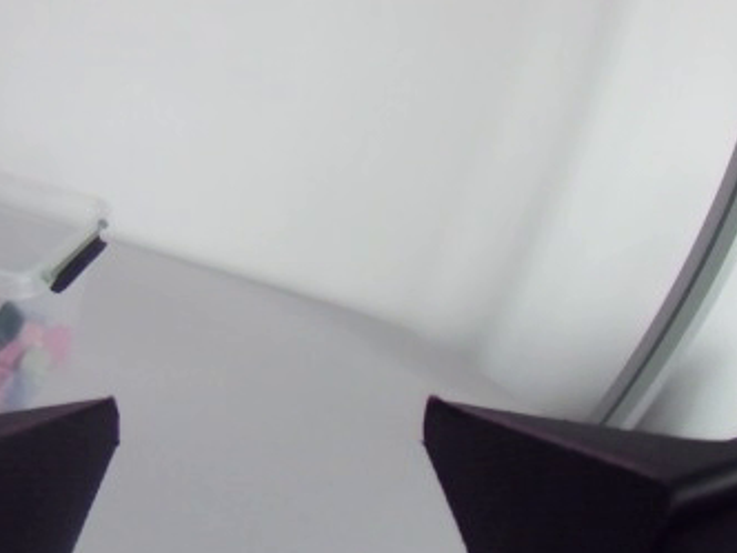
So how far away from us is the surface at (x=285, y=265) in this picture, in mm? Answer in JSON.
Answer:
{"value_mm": 805}
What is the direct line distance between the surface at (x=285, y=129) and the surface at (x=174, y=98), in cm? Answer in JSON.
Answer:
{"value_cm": 17.4}
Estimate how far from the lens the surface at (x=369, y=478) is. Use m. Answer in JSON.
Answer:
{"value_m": 0.510}
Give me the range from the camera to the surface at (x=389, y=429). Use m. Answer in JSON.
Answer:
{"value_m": 0.597}
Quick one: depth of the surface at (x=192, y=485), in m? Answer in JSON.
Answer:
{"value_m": 0.414}
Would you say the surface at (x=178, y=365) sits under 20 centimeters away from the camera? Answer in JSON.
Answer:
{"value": false}
